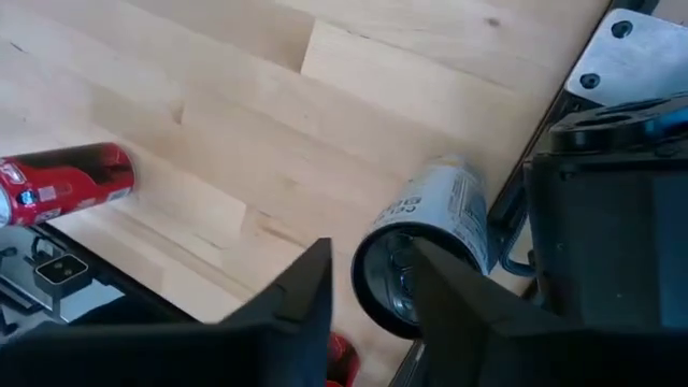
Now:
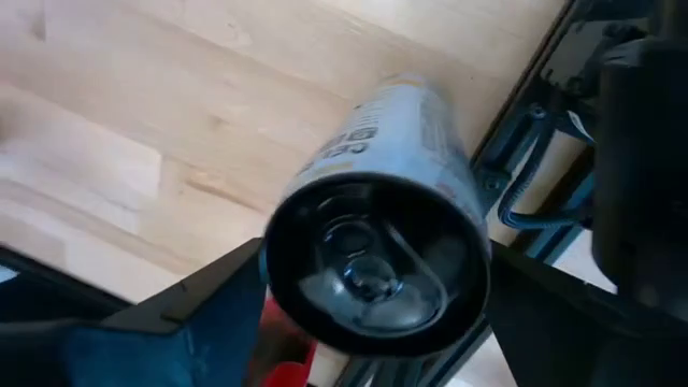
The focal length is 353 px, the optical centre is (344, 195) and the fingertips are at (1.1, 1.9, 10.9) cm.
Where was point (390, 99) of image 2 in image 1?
[433, 177]
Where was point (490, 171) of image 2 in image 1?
[498, 230]
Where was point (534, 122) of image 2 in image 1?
[525, 194]
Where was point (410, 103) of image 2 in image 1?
[446, 180]
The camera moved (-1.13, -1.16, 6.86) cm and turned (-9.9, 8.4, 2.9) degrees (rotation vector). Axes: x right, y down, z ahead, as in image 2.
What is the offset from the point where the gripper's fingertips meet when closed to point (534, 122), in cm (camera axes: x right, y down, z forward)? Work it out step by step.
In image 1: (525, 194)
Lens distortion: small
Without the rotation = (525, 194) rotated by (9.9, -8.4, -2.9) degrees = (464, 127)
Disparity in x = 464 - 534 = -70 px
Pixels from centre = 464 - 344 = 120 px
Depth = (focal length * move right - pixels from centre * move ahead) / disparity = (353 * (-1.13) - 120 * 6.86) / (-70) = (-398.89 - 823.2) / (-70) = -1222.09 / (-70) = 17.5 cm
Right of the camera ≈ 9.6 cm
Down from the camera ≈ -3.7 cm
From the fingertips = (right, down, depth) - fingertips = (9.6, -3.7, 17.5) - (1.1, 1.9, 10.9) = (8.5, -5.6, 6.6) cm
Would closing now pinch that exact spot? no
